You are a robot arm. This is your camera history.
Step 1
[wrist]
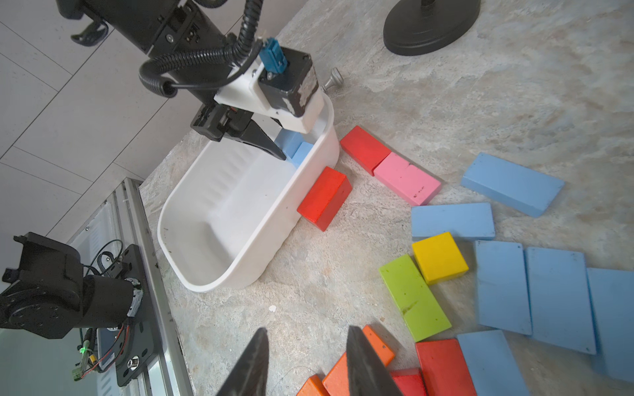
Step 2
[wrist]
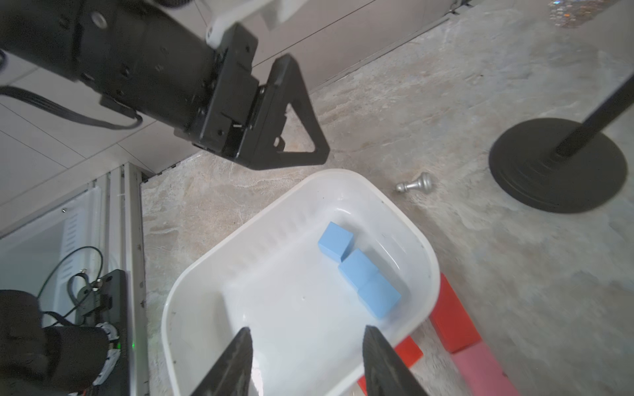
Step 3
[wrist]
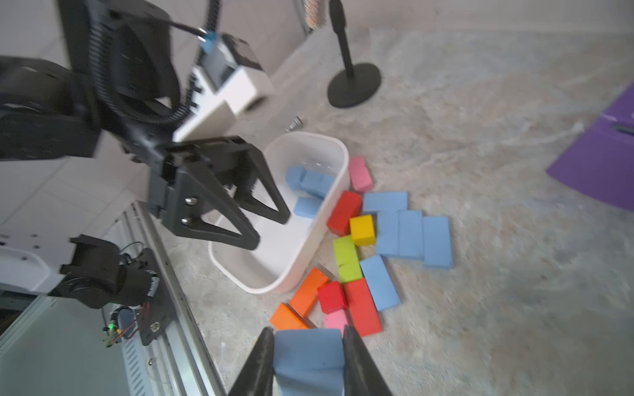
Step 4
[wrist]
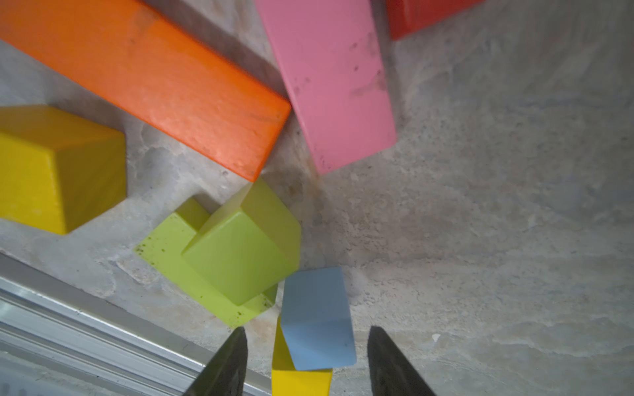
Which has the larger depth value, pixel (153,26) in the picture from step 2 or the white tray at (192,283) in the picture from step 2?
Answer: white tray at (192,283) in the picture from step 2
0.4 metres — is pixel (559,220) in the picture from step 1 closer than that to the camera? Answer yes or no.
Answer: Yes.
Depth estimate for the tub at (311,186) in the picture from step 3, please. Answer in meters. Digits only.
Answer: 0.373
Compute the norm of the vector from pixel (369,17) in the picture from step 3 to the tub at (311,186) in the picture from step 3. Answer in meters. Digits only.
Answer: 0.484
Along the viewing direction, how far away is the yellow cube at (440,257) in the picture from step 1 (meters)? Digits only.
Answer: 0.175
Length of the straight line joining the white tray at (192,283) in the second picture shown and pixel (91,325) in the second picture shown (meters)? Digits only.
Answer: 0.177
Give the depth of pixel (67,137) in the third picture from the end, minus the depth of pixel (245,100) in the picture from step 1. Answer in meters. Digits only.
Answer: 0.204
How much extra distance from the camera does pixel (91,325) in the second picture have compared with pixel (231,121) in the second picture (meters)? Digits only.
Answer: 0.160
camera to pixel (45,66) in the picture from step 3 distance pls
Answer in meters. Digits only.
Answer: 0.161
